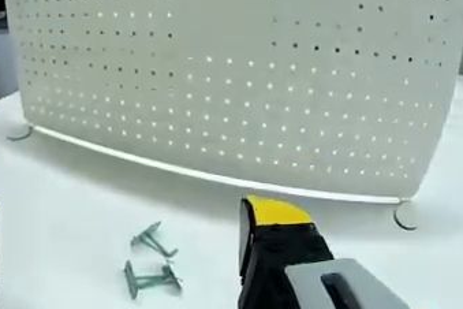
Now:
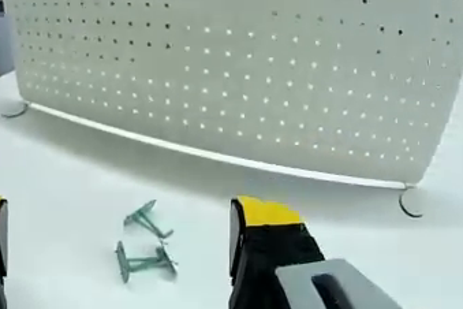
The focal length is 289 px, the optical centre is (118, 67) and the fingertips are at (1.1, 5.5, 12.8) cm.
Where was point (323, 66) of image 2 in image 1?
[319, 92]
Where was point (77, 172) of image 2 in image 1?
[82, 195]
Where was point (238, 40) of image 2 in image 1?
[238, 68]
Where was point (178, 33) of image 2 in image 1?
[179, 61]
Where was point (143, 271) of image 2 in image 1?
[149, 288]
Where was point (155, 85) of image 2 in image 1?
[158, 111]
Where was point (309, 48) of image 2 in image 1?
[306, 75]
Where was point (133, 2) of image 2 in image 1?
[135, 30]
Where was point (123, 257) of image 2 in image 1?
[131, 276]
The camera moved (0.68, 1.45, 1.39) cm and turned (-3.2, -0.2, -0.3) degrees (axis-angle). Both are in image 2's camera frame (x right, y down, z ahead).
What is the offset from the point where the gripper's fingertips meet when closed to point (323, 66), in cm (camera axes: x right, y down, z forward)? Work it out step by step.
Match in image 1: (319, 92)
Lens distortion: too large to triangulate
Estimated depth ≈ 25.7 cm
Right of the camera ≈ 22.3 cm
Down from the camera ≈ -0.1 cm
From the fingertips = (right, down, depth) - fingertips = (22.3, -0.1, 25.7) - (1.1, 5.5, 12.8) = (21.2, -5.6, 12.9) cm
Is that point where the fingertips would close? no
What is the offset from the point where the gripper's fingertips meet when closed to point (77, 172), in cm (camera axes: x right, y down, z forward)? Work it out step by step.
Match in image 1: (82, 195)
Lens distortion: too large to triangulate
Estimated depth ≈ 36.7 cm
Right of the camera ≈ -5.5 cm
Down from the camera ≈ 14.2 cm
From the fingertips = (right, down, depth) - fingertips = (-5.5, 14.2, 36.7) - (1.1, 5.5, 12.8) = (-6.6, 8.7, 23.9) cm
Is that point where the fingertips would close? no
